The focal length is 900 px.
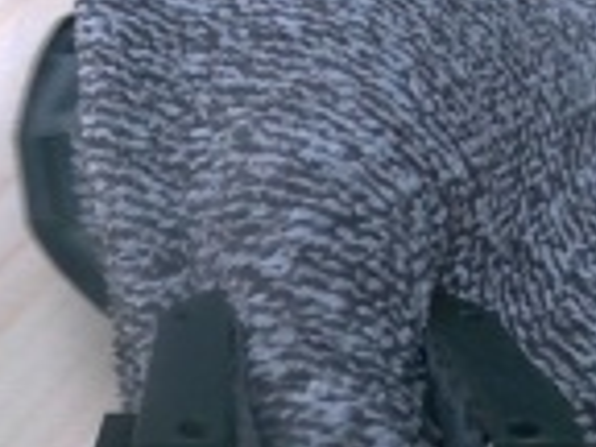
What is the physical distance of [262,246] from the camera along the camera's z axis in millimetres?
99

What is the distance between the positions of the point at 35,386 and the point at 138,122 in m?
0.07

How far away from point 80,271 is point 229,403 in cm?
5.7

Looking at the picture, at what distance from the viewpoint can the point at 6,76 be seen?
20.6cm

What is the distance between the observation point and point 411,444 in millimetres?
89

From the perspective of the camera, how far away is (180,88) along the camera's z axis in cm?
12.3

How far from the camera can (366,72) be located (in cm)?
11.3

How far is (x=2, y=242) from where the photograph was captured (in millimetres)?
183

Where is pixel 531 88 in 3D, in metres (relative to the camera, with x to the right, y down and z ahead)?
(0.030, -0.017, 0.120)

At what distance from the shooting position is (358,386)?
0.09 metres

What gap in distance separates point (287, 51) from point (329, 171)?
24mm

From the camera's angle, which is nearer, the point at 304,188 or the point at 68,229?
the point at 304,188

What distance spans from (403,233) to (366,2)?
3.9 centimetres

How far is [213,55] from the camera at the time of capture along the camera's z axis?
123mm

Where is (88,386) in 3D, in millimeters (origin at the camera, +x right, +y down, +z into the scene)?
(-40, 31, 165)

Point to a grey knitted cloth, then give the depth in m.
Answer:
[436,126], 0.110 m

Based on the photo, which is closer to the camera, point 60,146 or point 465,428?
point 465,428

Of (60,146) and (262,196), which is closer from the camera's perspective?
(262,196)
